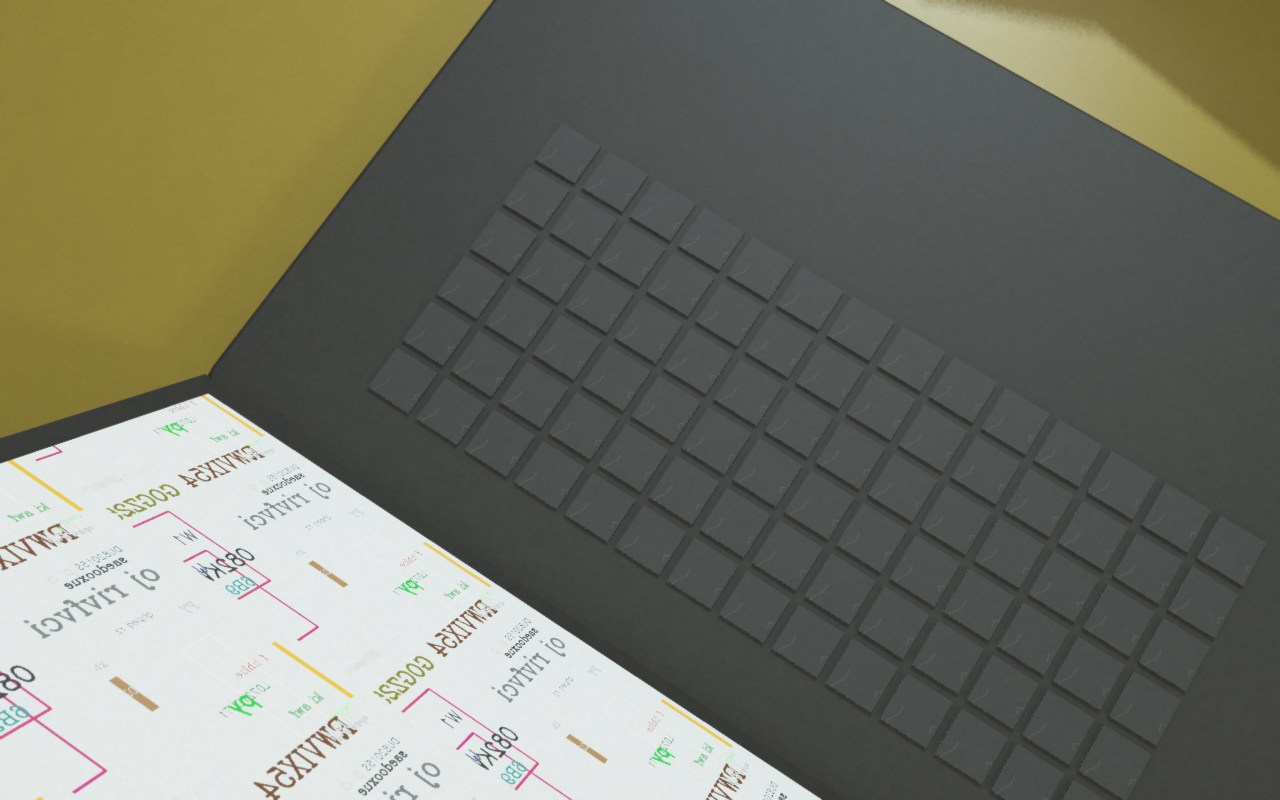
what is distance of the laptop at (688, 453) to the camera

About 18.2 inches

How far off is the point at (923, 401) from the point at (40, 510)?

About 10.3 inches

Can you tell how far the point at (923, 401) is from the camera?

About 18.4 inches

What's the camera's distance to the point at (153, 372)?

About 19.1 inches

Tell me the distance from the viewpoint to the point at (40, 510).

About 14.4 inches

